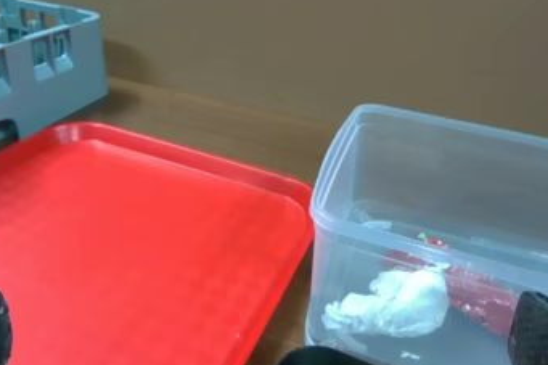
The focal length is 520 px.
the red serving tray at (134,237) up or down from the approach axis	down
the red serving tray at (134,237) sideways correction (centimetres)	left 9.9
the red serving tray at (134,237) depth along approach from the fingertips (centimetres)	25.6
